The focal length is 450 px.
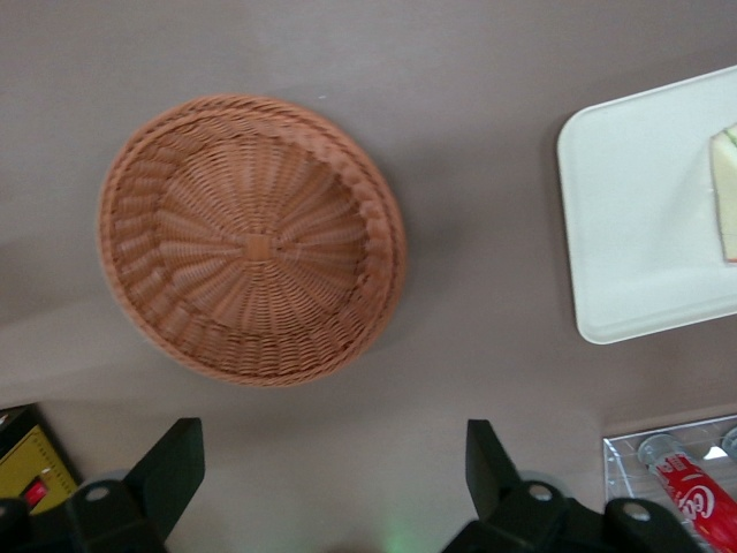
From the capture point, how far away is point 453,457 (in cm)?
59.3

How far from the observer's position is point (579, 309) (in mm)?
506

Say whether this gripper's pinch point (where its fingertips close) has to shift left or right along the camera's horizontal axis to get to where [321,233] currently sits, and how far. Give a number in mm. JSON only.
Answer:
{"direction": "left", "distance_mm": 39}

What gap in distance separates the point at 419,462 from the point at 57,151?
1.808 ft

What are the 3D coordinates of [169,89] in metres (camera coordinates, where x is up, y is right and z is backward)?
(0.182, -0.190, -0.419)

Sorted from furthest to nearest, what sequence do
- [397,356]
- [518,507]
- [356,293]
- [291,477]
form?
[291,477] > [397,356] > [356,293] > [518,507]

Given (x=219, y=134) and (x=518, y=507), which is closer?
(x=518, y=507)

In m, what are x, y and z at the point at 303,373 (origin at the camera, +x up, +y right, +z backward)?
(-0.098, -0.073, -0.478)

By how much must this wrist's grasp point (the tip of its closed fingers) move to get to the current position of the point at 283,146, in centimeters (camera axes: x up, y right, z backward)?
(18.2, -7.1, -26.2)

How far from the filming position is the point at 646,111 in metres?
0.427

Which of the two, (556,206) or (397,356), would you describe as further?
(397,356)

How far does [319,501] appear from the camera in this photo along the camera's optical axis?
62.4cm

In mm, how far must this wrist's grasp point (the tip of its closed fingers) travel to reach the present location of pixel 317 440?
449

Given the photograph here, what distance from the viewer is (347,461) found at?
59.5 cm

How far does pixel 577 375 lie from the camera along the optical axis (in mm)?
544

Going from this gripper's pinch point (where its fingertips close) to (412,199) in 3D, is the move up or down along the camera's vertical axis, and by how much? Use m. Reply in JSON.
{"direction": "up", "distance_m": 0.137}

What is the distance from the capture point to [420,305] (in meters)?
0.506

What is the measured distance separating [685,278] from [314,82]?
1.475ft

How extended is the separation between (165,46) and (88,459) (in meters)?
0.523

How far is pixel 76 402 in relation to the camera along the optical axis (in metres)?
0.556

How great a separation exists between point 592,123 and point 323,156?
26.3 centimetres

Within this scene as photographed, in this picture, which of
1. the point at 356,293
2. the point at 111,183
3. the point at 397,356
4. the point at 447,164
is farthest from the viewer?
the point at 397,356

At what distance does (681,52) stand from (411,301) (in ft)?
1.139

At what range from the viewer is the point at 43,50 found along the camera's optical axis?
0.407m

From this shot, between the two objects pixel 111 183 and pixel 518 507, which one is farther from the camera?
pixel 111 183

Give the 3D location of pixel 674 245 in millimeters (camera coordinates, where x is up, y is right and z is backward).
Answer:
(40, 328, -480)

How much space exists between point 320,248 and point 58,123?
280mm
